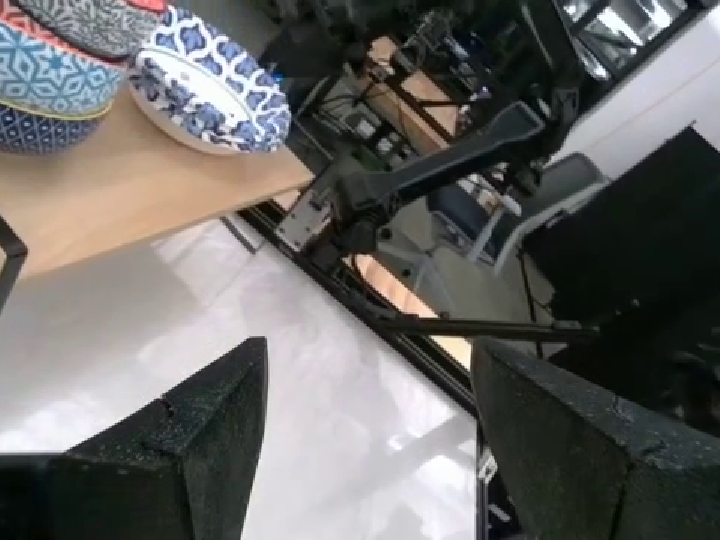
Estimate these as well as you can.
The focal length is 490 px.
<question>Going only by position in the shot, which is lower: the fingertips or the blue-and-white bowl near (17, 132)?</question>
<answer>the fingertips</answer>
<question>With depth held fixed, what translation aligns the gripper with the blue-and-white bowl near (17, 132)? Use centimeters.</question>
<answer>left 19.2 centimetres and up 3.8 centimetres</answer>
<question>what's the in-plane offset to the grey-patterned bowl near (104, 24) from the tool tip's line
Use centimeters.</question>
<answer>left 13.1 centimetres and up 9.4 centimetres</answer>
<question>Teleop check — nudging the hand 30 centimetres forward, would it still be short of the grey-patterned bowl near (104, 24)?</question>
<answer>no</answer>
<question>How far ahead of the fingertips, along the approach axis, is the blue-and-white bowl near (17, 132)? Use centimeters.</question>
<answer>19.7 centimetres</answer>
